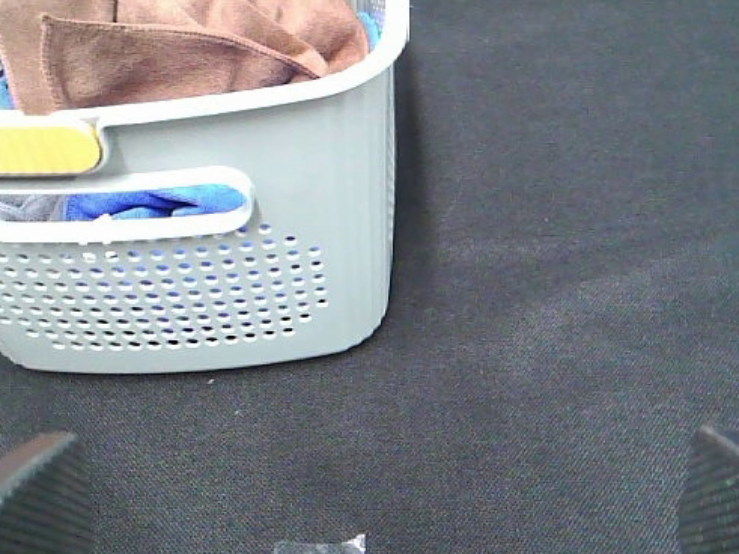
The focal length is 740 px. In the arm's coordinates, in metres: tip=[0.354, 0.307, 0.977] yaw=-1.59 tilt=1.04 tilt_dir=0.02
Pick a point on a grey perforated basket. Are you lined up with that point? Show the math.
Grey perforated basket: at (209, 277)
Where the gripper would land, going straight down: below the picture
Error right in the picture ~ -0.092 m
Error up in the picture ~ 0.179 m
Picture right, in the arm's axes = (cos(yaw), sin(yaw)) = (cos(-1.59), sin(-1.59)) = (-0.019, -1.000)
Picture up, in the arm's axes = (-sin(yaw), cos(yaw)) = (1.000, -0.019)
Move = error right * picture right + error up * picture up = -0.092 * (-0.019, -1.000) + 0.179 * (1.000, -0.019) = (0.181, 0.089) m
New position = tip + move = (0.354, 0.307) + (0.181, 0.089) = (0.535, 0.396) m
Distance to move = sqrt(0.181**2 + 0.089**2) = 0.202 m
Lined up (within 0.02 m)? 0.202 >= 0.02, so no
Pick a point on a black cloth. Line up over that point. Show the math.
Black cloth: at (586, 262)
Where the gripper would land, going straight down: below the picture
Error right in the picture ~ 0.117 m
Error up in the picture ~ 0.259 m
Picture right, in the arm's axes = (cos(yaw), sin(yaw)) = (cos(-1.59), sin(-1.59)) = (-0.019, -1.000)
Picture up, in the arm's axes = (-sin(yaw), cos(yaw)) = (1.000, -0.019)
Move = error right * picture right + error up * picture up = 0.117 * (-0.019, -1.000) + 0.259 * (1.000, -0.019) = (0.257, -0.122) m
New position = tip + move = (0.354, 0.307) + (0.257, -0.122) = (0.611, 0.185) m
Distance to move = sqrt(0.257**2 + (-0.122)**2) = 0.284 m
Lined up to begin with (within 0.02 m)? 0.284 >= 0.02, so no
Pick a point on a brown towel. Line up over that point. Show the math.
Brown towel: at (179, 21)
Where the gripper would land, going straight down: below the picture
Error right in the picture ~ -0.138 m
Error up in the picture ~ 0.379 m
Picture right, in the arm's axes = (cos(yaw), sin(yaw)) = (cos(-1.59), sin(-1.59)) = (-0.019, -1.000)
Picture up, in the arm's axes = (-sin(yaw), cos(yaw)) = (1.000, -0.019)
Move = error right * picture right + error up * picture up = -0.138 * (-0.019, -1.000) + 0.379 * (1.000, -0.019) = (0.382, 0.131) m
New position = tip + move = (0.354, 0.307) + (0.382, 0.131) = (0.736, 0.438) m
Distance to move = sqrt(0.382**2 + 0.131**2) = 0.404 m
Lined up to begin with (within 0.02 m)? 0.404 >= 0.02, so no
